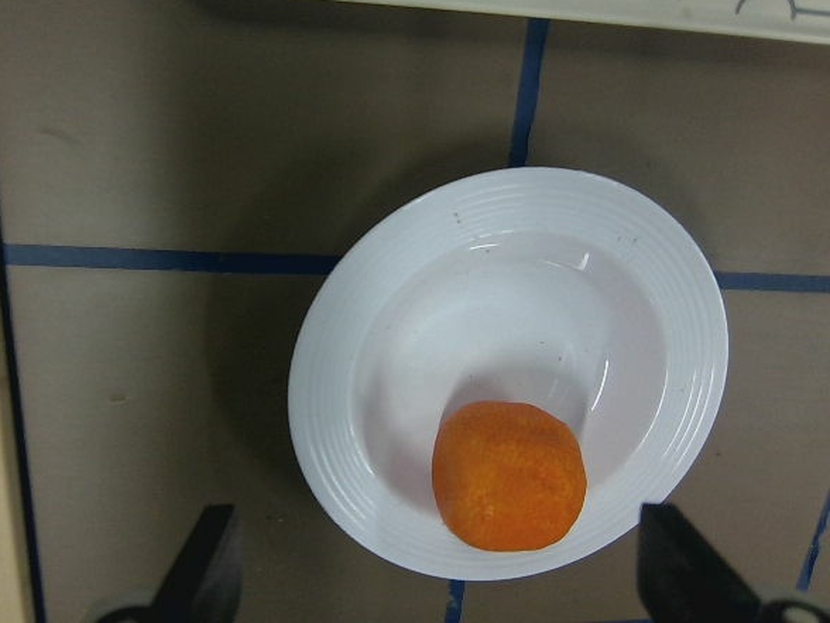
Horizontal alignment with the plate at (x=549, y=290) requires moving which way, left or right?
right
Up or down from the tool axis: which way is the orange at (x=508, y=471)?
down
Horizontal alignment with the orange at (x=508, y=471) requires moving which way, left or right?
right
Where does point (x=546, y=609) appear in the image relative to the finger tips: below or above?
below
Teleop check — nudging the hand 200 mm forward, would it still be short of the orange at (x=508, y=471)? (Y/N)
N
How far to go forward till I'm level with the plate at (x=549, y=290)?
175 mm
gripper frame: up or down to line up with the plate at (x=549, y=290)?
up
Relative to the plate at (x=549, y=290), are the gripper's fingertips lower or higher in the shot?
lower
